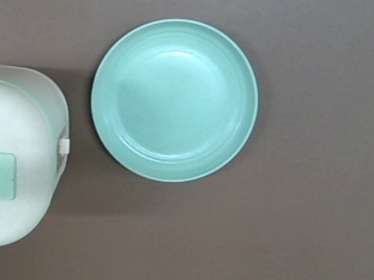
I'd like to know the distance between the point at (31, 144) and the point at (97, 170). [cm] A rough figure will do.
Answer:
20cm
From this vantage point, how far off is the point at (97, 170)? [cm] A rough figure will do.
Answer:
59cm
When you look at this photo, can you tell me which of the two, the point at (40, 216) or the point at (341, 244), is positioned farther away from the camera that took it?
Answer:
the point at (341, 244)
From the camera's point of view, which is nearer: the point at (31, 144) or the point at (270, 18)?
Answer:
the point at (31, 144)
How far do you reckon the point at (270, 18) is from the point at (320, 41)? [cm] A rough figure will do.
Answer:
7cm
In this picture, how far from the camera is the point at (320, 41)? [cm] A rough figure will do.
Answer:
58cm
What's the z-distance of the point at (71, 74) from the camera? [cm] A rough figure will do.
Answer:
56cm
